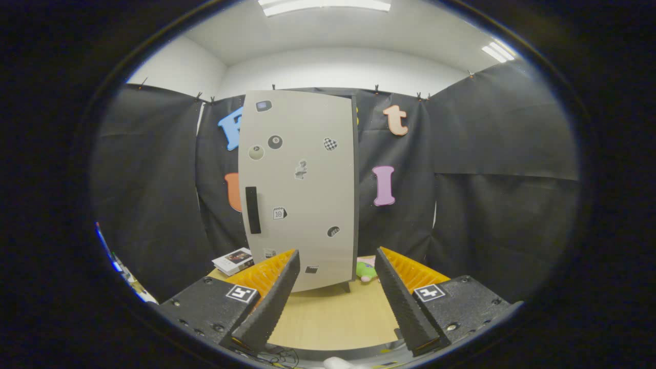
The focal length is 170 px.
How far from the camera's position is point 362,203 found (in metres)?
1.15

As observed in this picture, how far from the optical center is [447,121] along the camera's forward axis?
0.91 m

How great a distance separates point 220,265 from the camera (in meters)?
0.65

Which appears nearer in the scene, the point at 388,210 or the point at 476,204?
the point at 476,204

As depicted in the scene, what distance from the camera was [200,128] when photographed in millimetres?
946

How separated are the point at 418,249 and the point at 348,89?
158.0 cm

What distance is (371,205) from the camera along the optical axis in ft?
3.79

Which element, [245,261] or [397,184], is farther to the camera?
[397,184]

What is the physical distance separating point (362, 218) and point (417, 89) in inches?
53.52

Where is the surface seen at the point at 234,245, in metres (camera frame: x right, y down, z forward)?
(-0.736, 0.466, 1.050)

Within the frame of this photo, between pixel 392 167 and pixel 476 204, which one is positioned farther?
pixel 392 167

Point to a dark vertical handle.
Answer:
(252, 210)

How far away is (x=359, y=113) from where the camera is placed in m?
1.09

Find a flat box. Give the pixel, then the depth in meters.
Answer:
(234, 260), 0.732 meters

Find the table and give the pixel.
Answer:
(333, 317)

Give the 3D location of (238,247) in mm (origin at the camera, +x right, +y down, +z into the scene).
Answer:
(-706, 482, 1052)

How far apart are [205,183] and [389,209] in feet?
4.59

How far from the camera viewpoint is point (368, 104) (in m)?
1.08

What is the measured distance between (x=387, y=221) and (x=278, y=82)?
1.53 m

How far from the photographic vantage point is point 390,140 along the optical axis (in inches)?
43.82
